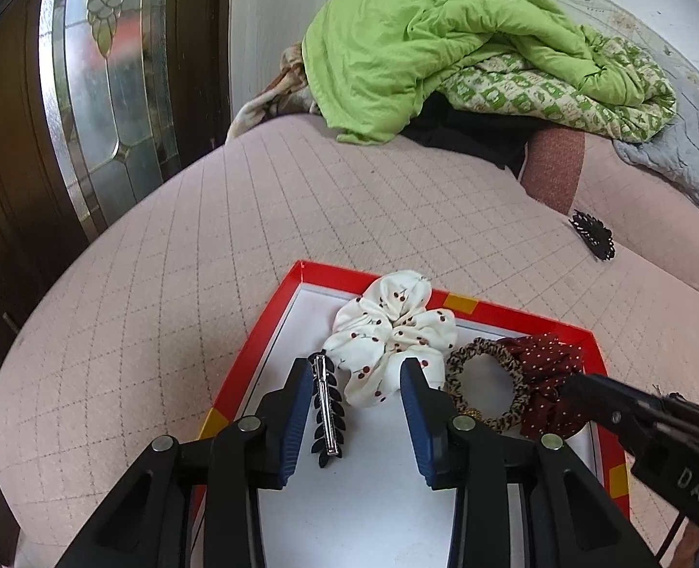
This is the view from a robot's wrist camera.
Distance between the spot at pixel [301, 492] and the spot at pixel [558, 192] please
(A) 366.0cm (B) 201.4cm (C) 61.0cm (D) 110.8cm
(C) 61.0cm
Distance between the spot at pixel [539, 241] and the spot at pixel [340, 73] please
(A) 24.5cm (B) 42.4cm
(B) 42.4cm
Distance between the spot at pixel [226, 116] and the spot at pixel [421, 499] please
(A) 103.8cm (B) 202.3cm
(A) 103.8cm
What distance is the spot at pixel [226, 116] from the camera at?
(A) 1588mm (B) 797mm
(B) 797mm
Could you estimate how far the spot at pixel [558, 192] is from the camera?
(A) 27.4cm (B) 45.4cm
(B) 45.4cm
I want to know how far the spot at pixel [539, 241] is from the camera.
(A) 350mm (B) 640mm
(A) 350mm
